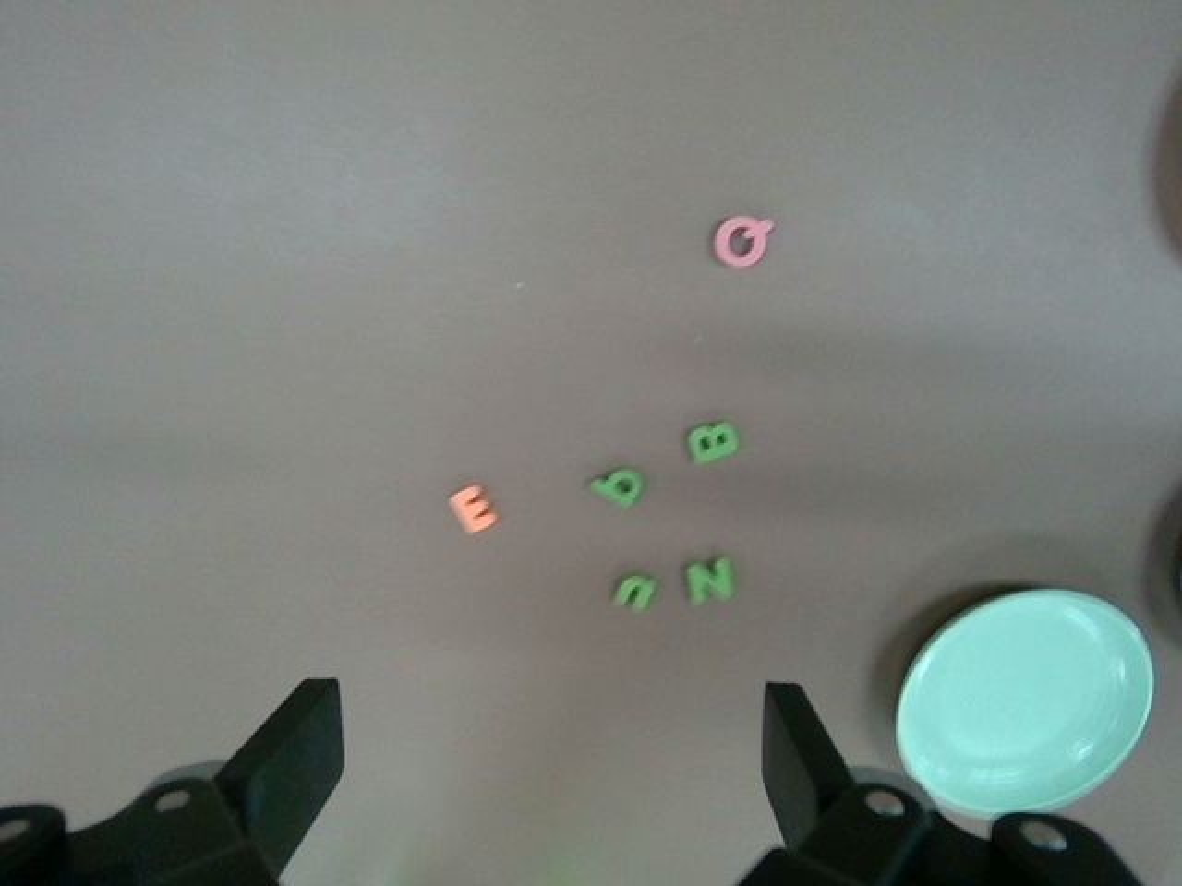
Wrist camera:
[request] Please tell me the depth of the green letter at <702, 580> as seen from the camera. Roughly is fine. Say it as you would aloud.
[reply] Fifty-three centimetres
